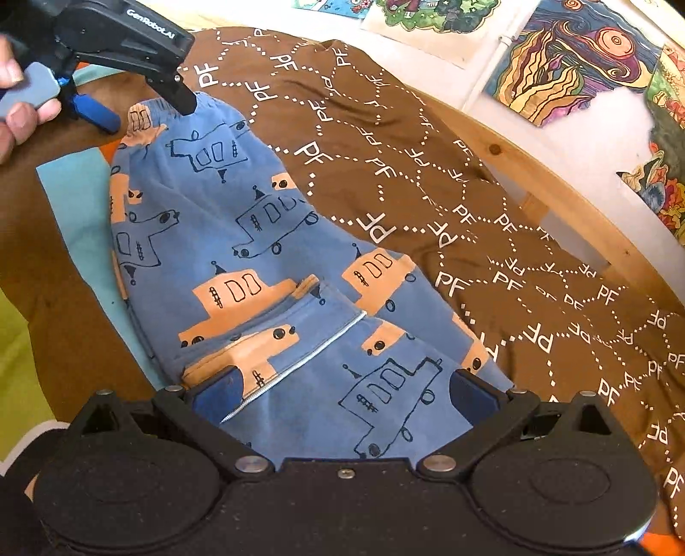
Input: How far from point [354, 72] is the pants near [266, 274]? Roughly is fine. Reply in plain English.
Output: Between the pants near [266, 274] and point [354, 72], the distance is 35 cm.
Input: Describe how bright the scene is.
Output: The scene is brightly lit, with the wall at the top looking especially bright.
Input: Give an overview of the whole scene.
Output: A blue garment printed with orange and outlined cars, which looks like a pair of pants, lies partly folded on brown fabric patterned with white letters and dots. A black gripper is in the foreground, and a hand holds another black gripper device at the upper left, near the garment's edge. Colorful artwork hangs on the pale wall behind a wooden rail.
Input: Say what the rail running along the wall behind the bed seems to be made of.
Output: It seems to be made of light brown wood with a visible knot.
